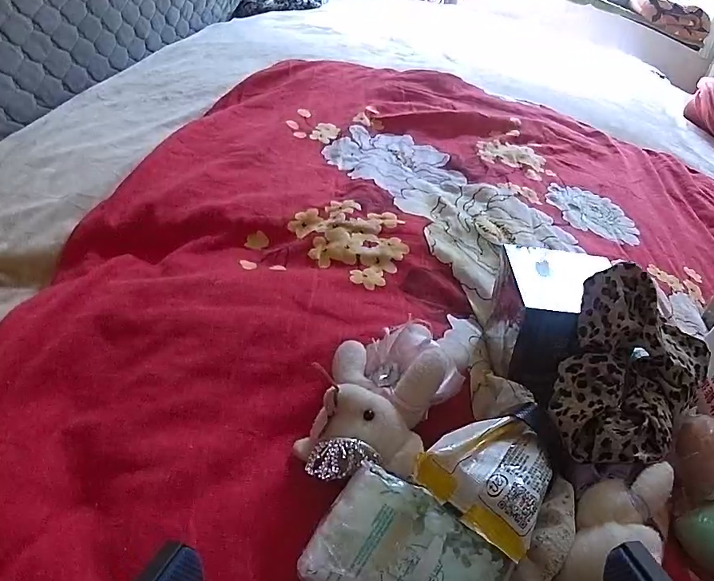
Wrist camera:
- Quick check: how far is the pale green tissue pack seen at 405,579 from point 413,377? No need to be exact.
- 10 centimetres
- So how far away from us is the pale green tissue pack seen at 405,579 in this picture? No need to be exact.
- 16 centimetres
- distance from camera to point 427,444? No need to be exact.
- 25 centimetres
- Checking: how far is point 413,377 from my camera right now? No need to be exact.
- 23 centimetres
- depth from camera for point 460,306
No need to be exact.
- 34 centimetres
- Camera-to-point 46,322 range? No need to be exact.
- 26 centimetres
